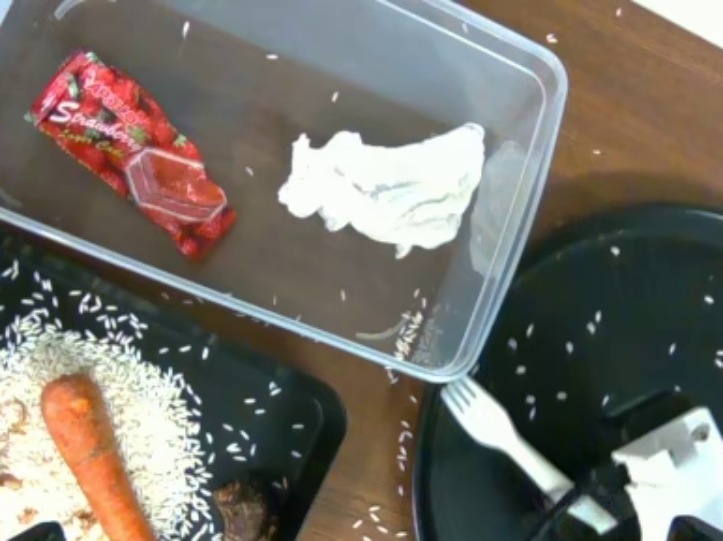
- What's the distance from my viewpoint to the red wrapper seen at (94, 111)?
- Approx. 36.2 cm.
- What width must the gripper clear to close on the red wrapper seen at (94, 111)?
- Approx. 5.2 cm.
